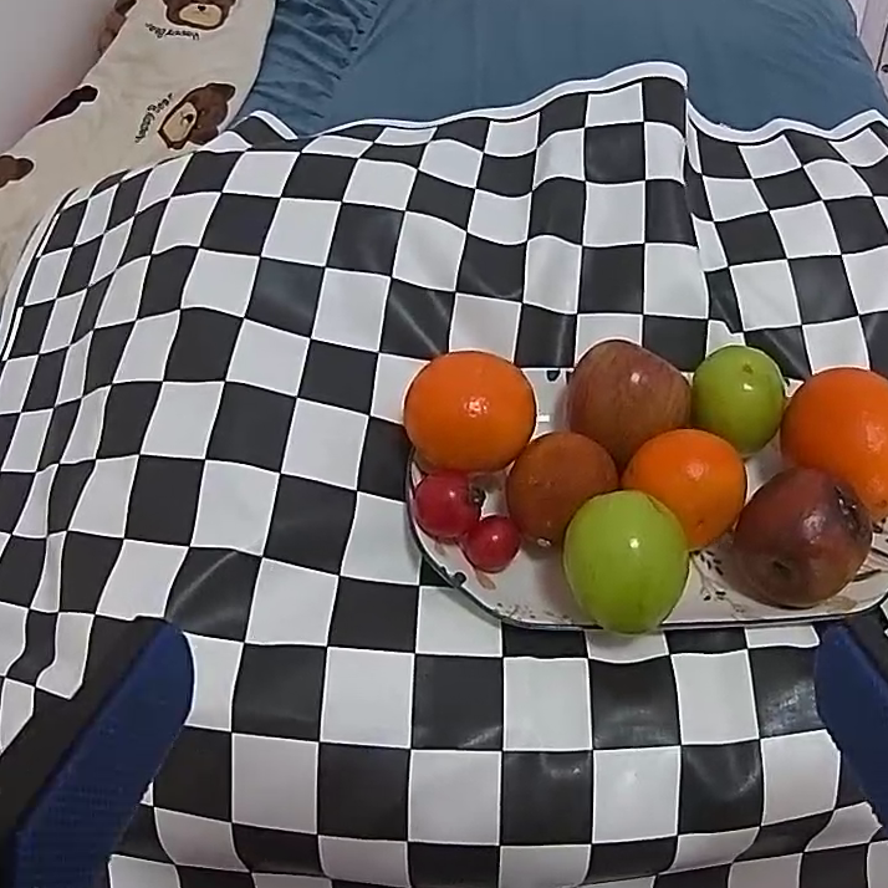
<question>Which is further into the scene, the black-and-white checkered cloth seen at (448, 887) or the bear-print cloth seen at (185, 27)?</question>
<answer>I think the bear-print cloth.</answer>
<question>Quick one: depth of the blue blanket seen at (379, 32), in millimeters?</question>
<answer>Looks like 1317 mm.</answer>
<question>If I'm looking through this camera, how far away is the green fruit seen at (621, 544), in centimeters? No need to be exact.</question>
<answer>The depth is 31 cm.</answer>
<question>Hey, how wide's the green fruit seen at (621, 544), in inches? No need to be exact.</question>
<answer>Best guess: 2 in.</answer>
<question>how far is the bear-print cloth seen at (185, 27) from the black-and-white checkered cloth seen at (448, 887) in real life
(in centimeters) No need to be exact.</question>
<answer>I'd say 142 cm.</answer>
